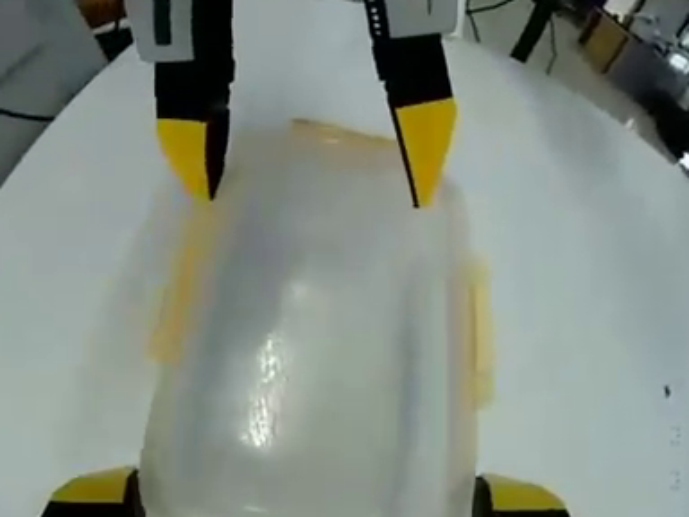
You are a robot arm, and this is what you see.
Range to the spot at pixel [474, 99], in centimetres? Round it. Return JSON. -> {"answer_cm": 38}
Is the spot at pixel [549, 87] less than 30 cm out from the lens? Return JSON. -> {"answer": false}
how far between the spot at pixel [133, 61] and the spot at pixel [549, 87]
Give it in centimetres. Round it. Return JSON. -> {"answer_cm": 57}
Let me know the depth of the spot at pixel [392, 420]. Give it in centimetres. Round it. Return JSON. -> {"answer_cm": 16}
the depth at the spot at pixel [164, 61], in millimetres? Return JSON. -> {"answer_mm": 111}
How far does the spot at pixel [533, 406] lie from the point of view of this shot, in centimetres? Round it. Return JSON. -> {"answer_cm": 20}
